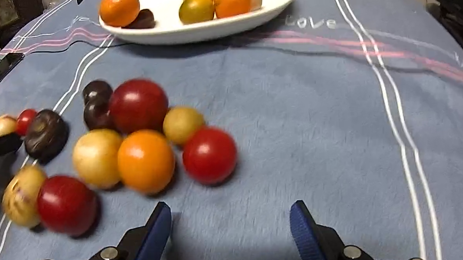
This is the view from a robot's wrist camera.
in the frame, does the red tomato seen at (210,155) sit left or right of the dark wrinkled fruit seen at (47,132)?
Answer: right
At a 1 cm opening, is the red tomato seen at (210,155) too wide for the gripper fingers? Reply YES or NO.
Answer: YES
